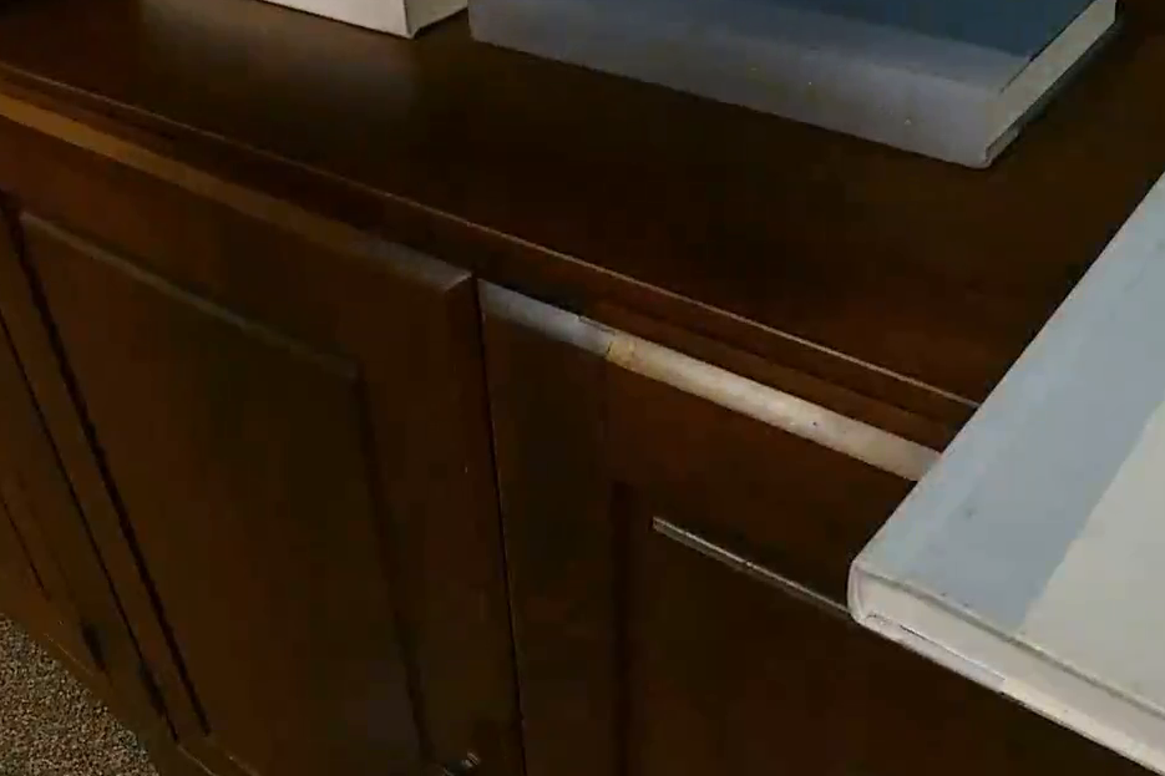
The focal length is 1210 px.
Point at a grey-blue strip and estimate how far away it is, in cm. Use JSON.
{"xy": [984, 536], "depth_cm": 27.1}
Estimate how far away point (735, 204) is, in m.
0.426
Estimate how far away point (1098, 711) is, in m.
0.240
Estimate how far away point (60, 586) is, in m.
1.031
